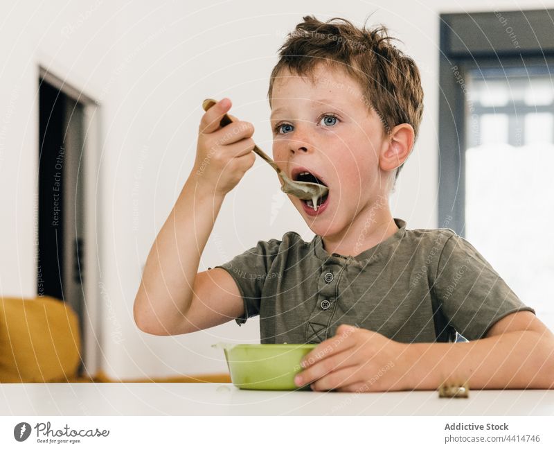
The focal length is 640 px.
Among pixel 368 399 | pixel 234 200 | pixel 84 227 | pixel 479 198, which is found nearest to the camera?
pixel 368 399

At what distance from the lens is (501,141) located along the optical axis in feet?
3.52

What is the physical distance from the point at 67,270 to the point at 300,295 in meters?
0.98

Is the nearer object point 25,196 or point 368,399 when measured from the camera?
point 368,399

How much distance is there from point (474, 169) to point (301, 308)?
58 centimetres

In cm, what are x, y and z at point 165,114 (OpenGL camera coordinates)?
(-27, 27, -157)

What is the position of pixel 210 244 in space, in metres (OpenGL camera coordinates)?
(-0.14, -0.04, -1.33)

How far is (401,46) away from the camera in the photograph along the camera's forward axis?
100 centimetres

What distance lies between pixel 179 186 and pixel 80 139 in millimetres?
277

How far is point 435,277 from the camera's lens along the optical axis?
0.66 metres

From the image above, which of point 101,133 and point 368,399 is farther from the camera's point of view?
point 101,133

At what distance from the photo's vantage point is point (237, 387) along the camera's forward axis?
48 centimetres

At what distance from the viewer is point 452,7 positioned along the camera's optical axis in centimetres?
102

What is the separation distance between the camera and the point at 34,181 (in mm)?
1319

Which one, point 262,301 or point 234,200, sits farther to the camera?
point 234,200

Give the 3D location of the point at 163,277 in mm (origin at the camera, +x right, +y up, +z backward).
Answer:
(-110, -51, -618)

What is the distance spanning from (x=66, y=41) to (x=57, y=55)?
6.9 inches

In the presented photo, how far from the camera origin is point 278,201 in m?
1.26

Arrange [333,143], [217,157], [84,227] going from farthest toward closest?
[84,227] → [333,143] → [217,157]

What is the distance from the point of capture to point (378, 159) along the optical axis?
725 mm

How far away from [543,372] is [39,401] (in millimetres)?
385

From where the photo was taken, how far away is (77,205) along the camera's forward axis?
157cm

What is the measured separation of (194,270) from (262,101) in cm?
65
